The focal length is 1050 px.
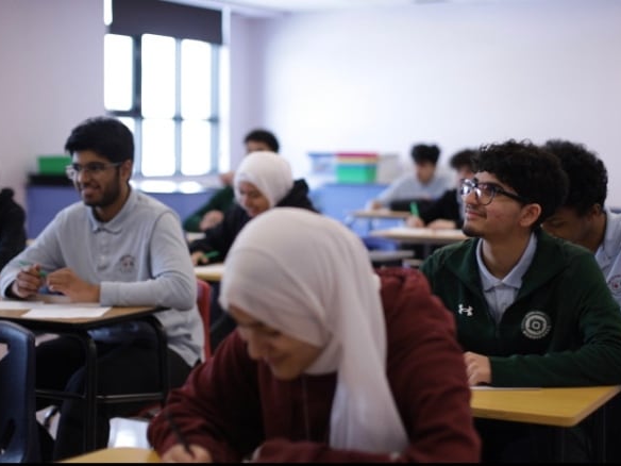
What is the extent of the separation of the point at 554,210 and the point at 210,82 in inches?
352

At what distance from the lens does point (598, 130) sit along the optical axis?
10014 mm

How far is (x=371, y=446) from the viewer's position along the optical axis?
5.27 ft

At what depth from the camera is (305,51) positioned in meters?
11.8

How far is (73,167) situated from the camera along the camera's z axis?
3.75 metres

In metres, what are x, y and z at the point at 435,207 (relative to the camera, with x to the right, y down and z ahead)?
(0.95, -0.19, 7.94)

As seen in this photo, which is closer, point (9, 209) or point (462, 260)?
point (462, 260)

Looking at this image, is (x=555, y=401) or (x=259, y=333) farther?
(x=555, y=401)

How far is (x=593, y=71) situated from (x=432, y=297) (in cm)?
882

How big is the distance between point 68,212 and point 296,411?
2332 mm

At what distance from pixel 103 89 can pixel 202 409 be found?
14.1 ft

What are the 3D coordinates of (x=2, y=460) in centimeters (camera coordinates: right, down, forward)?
(-79, 59, 273)

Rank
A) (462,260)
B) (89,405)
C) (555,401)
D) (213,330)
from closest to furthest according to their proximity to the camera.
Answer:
(555,401) < (462,260) < (89,405) < (213,330)

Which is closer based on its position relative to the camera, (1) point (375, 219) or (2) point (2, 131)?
(2) point (2, 131)

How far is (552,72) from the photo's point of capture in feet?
33.5

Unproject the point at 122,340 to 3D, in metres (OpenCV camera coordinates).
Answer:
(-0.65, 0.38, 3.67)

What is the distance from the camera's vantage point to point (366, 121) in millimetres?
11399

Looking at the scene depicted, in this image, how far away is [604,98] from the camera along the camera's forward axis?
32.7ft

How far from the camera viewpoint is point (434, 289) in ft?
8.76

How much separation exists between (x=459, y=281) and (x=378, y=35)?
353 inches

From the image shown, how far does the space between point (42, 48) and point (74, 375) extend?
2.70 meters

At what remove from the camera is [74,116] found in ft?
20.6

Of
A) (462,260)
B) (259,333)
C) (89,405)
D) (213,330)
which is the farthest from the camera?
(213,330)
